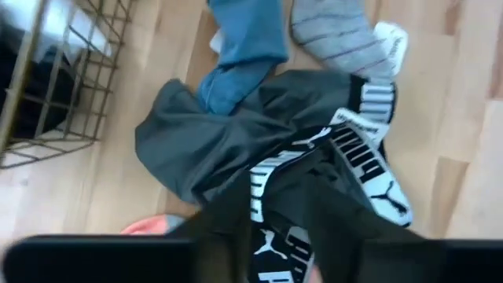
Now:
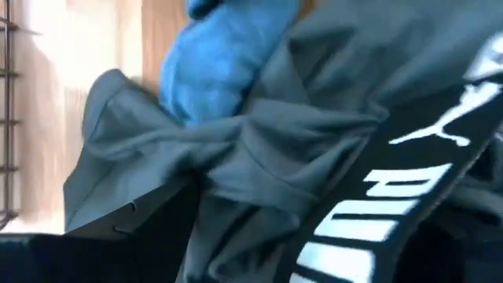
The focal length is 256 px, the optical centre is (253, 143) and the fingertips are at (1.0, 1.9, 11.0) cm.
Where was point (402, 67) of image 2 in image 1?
[304, 109]
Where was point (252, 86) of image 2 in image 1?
[240, 102]
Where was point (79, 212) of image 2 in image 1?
[142, 145]
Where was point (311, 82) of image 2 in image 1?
[266, 106]
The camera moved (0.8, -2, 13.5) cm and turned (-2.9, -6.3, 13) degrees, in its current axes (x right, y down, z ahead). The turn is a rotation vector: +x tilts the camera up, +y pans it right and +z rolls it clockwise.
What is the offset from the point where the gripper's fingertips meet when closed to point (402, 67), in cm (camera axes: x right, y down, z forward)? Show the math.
Match in image 1: (304, 109)
Lens distortion: small
Corrected for the turn = (304, 109) rotated by (2.9, 6.3, -13) degrees = (324, 80)
Shift in x = 324 - 402 = -78 px
Pixels from centre = 324 - 253 = 71 px
Depth = (focal length * move right - pixels from centre * move ahead) / shift = (256 * 0.8 - 71 * 13.5) / (-78) = (204.8 - 958.5) / (-78) = -753.7 / (-78) = 9.7 cm
Right of the camera = (x - centre x) * depth / focal length = (402 - 253) * 9.7 / 256 = 5.6 cm
Down from the camera = (y - centre y) * depth / focal length = (67 - 143) * 9.7 / 256 = -2.9 cm
From the fingertips = (right, down, depth) - fingertips = (5.6, -2.9, 9.7) - (1.0, 1.9, 11.0) = (4.6, -4.8, -1.3) cm
Between the fingers? no
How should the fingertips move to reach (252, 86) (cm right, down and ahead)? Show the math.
Match in image 1: (240, 102)
Lens distortion: small
Corrected for the turn = (240, 102) rotated by (2.9, 6.3, -13) degrees = (258, 90)
Shift in x = 258 - 252 = 6 px, too small to triangulate
Depth ~ 10.5 cm
Right of the camera = (x - centre x) * depth / focal length = (252 - 253) * 10.5 / 256 = 0.0 cm
Down from the camera = (y - centre y) * depth / focal length = (86 - 143) * 10.5 / 256 = -2.3 cm
From the fingertips = (right, down, depth) - fingertips = (0.0, -2.3, 10.5) - (1.0, 1.9, 11.0) = (-1.0, -4.2, -0.5) cm
Between the fingers? no
